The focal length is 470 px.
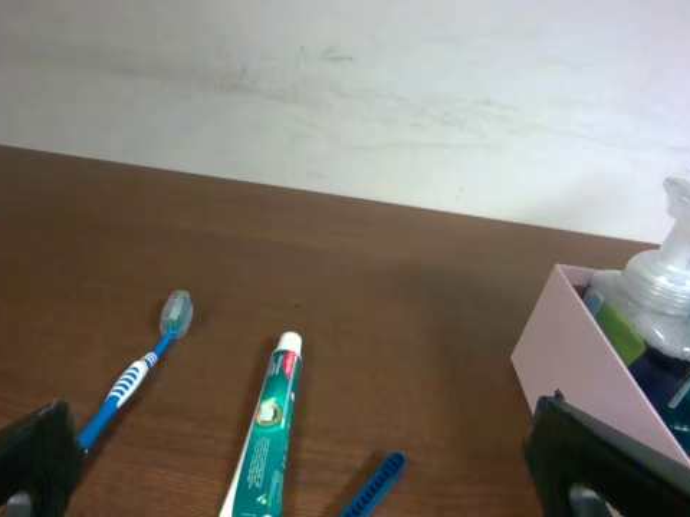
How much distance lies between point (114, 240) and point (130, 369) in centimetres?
20.0

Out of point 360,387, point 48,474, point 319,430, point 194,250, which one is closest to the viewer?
point 48,474

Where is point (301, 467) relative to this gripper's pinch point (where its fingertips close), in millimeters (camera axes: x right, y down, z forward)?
(-17, 89, 177)

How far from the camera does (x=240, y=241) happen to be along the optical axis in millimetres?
483

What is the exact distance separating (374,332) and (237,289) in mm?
126

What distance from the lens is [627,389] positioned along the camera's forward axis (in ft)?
0.816

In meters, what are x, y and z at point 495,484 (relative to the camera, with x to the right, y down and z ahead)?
(0.090, 0.136, 0.287)

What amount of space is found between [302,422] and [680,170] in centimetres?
57.0

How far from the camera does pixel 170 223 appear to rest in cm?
49.2

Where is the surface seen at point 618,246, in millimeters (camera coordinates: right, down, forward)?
(352, -16, 629)

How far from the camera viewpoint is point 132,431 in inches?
10.65

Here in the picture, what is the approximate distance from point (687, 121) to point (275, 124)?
484mm

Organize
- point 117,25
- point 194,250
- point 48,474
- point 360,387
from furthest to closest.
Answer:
1. point 117,25
2. point 194,250
3. point 360,387
4. point 48,474

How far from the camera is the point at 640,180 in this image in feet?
1.989

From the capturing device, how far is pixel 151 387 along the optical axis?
0.989ft

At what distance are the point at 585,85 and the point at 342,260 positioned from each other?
1.138ft

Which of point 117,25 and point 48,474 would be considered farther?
point 117,25

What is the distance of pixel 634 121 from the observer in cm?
56.9

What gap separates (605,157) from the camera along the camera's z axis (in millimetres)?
592

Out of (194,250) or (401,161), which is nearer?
(194,250)

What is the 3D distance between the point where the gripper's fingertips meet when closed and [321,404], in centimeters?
23.1

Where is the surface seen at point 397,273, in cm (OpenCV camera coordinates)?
(5.2, 1.5, 48.0)

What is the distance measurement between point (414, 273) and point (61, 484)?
0.420 metres

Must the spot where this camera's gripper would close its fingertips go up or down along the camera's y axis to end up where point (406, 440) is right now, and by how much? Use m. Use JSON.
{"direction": "down", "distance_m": 0.083}

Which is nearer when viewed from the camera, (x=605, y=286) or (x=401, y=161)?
(x=605, y=286)

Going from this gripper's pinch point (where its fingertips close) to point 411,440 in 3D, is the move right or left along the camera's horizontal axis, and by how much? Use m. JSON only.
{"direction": "right", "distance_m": 0.051}

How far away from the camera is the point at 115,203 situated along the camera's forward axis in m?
0.514
